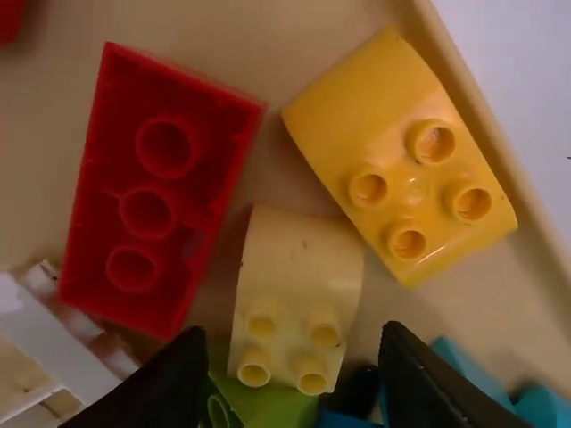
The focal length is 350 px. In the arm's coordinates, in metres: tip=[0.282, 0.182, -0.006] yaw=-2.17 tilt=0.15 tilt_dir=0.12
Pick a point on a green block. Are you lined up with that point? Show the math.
Green block: at (268, 406)
Where the gripper would land: (295, 339)
Offset right in the image ≈ -0.008 m
Offset up in the image ≈ -0.021 m
Image right, in the arm's axes = (cos(yaw), sin(yaw)) = (cos(-2.17), sin(-2.17)) = (-0.564, -0.826)
Image up, in the arm's axes = (-sin(yaw), cos(yaw)) = (0.826, -0.564)
Move = offset right · image right + offset up · image up = -0.008 · (-0.564, -0.826) + (-0.021) · (0.826, -0.564) = (-0.013, 0.018) m
New position = tip + move = (0.282, 0.182) + (-0.013, 0.018) = (0.269, 0.200) m
Distance to move = √((-0.013)² + 0.018²) = 0.022 m
Lined up (within 0.02 m)? 0.022 ≥ 0.02, so no
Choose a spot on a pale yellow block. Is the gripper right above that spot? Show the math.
Pale yellow block: at (299, 254)
Where the gripper would land: (295, 339)
Offset right in the image ≈ 0.001 m
Offset up in the image ≈ 0.025 m
Image right, in the arm's axes = (cos(yaw), sin(yaw)) = (cos(-2.17), sin(-2.17)) = (-0.564, -0.826)
Image up, in the arm's axes = (-sin(yaw), cos(yaw)) = (0.826, -0.564)
Move = offset right · image right + offset up · image up = 0.001 · (-0.564, -0.826) + 0.025 · (0.826, -0.564) = (0.020, -0.015) m
New position = tip + move = (0.282, 0.182) + (0.020, -0.015) = (0.302, 0.167) m
Distance to move = √(0.020² + (-0.015)²) = 0.025 m
Lined up (within 0.02 m)? 0.025 ≥ 0.02, so no
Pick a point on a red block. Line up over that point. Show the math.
Red block: at (210, 125)
Where the gripper would land: (295, 339)
Offset right in the image ≈ -0.019 m
Offset up in the image ≈ 0.057 m
Image right, in the arm's axes = (cos(yaw), sin(yaw)) = (cos(-2.17), sin(-2.17)) = (-0.564, -0.826)
Image up, in the arm's axes = (-sin(yaw), cos(yaw)) = (0.826, -0.564)
Move = offset right · image right + offset up · image up = -0.019 · (-0.564, -0.826) + 0.057 · (0.826, -0.564) = (0.058, -0.016) m
New position = tip + move = (0.282, 0.182) + (0.058, -0.016) = (0.340, 0.166) m
Distance to move = √(0.058² + (-0.016)²) = 0.060 m
Lined up already (within 0.02 m)? 0.060 ≥ 0.02, so no
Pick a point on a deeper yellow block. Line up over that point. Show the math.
Deeper yellow block: at (401, 152)
Where the gripper would land: (295, 339)
Offset right in the image ≈ 0.024 m
Offset up in the image ≈ 0.052 m
Image right, in the arm's axes = (cos(yaw), sin(yaw)) = (cos(-2.17), sin(-2.17)) = (-0.564, -0.826)
Image up, in the arm's axes = (-sin(yaw), cos(yaw)) = (0.826, -0.564)
Move = offset right · image right + offset up · image up = 0.024 · (-0.564, -0.826) + 0.052 · (0.826, -0.564) = (0.029, -0.049) m
New position = tip + move = (0.282, 0.182) + (0.029, -0.049) = (0.311, 0.133) m
Distance to move = √(0.029² + (-0.049)²) = 0.057 m
Lined up already (within 0.02 m)? 0.057 ≥ 0.02, so no
